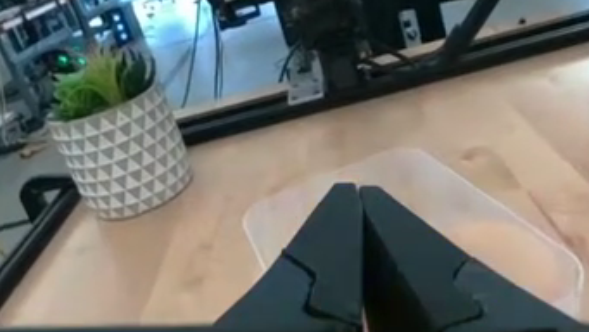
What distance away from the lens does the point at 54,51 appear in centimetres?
426.4

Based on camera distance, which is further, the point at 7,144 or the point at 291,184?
the point at 7,144

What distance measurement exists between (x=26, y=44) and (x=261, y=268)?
4.245 metres

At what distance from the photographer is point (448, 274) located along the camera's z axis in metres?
0.071

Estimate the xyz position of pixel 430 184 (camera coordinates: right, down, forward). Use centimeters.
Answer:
(11.9, 1.5, 48.8)

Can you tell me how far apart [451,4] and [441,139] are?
530mm

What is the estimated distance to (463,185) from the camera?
47.7 cm

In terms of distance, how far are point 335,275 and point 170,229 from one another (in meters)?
0.518

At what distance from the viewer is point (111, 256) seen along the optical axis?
21.86 inches

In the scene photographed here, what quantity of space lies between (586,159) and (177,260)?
0.367m

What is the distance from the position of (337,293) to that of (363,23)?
67.0 centimetres

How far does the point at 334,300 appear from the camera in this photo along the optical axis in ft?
0.213

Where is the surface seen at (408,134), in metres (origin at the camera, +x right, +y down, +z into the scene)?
(0.124, -0.035, 0.603)

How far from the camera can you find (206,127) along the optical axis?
756 mm

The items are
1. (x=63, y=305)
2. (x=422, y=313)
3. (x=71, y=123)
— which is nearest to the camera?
(x=422, y=313)

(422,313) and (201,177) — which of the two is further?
(201,177)

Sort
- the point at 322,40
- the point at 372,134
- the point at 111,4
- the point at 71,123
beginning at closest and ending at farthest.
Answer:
the point at 71,123 → the point at 372,134 → the point at 322,40 → the point at 111,4

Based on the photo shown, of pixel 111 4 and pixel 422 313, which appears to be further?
pixel 111 4

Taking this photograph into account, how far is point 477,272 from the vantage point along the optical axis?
71 millimetres

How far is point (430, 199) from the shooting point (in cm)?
47.4

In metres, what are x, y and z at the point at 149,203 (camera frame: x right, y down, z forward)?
(-0.156, 0.039, 0.613)

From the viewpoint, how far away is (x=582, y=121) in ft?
1.695

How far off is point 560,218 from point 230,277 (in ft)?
0.854
